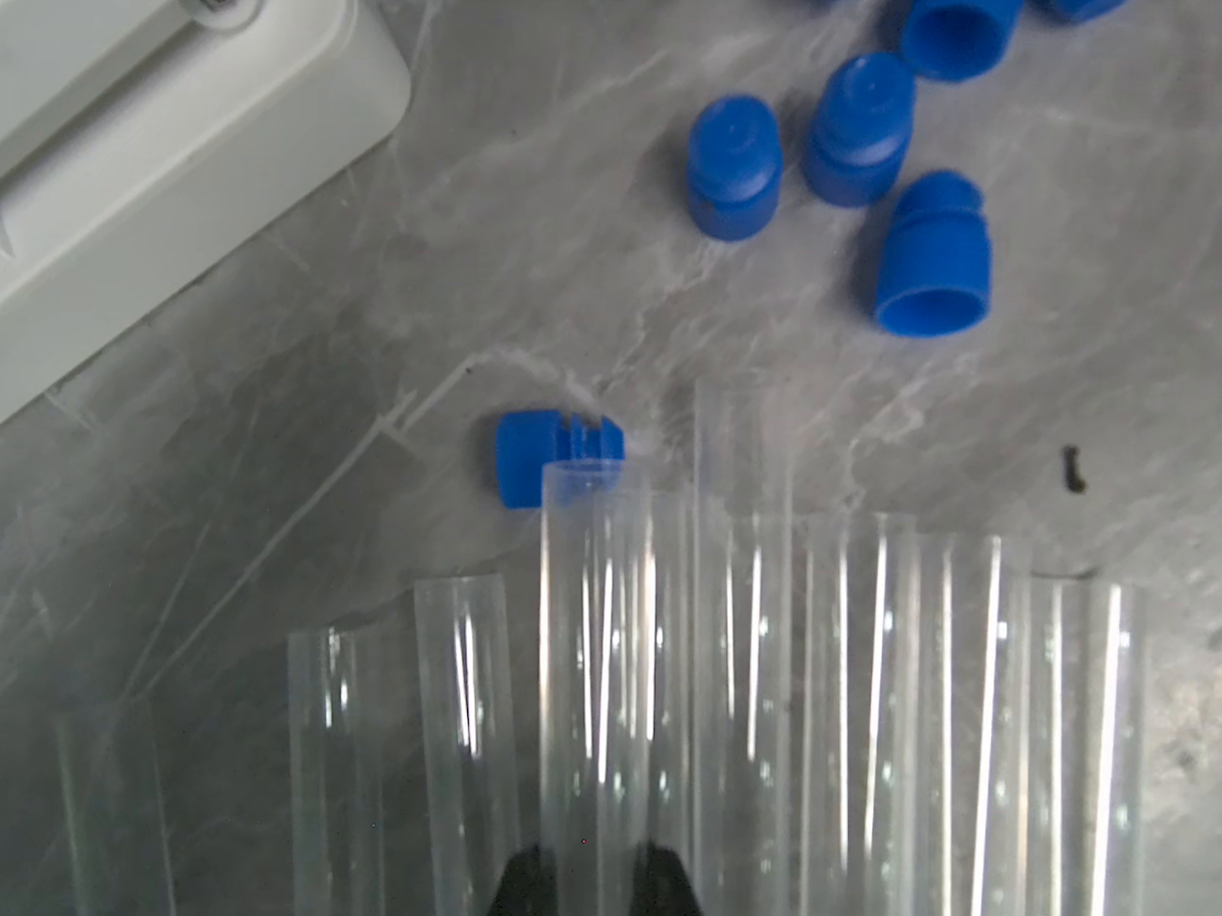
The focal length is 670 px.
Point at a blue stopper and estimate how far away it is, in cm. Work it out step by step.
Location: (861, 126)
Edge pixels: (814, 115), (910, 142)
Size in pixels = √((910 − 814)² + (142 − 115)²) = 100 px
Real size ≈ 1.4 cm
Distance = focal length × real size ÷ size in pixels = 670 × 1.4 ÷ 100 = 9.4 cm
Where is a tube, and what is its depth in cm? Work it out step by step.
Location: (460, 606)
Edge pixels: (427, 794), (518, 787)
Size in pixels = √((518 − 427)² + (794 − 787)²) = 91 px
Real size ≈ 1.7 cm
Distance = focal length × real size ÷ size in pixels = 670 × 1.7 ÷ 91 = 12.5 cm
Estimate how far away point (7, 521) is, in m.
0.148
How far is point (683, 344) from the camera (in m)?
0.118
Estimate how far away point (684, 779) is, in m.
0.113
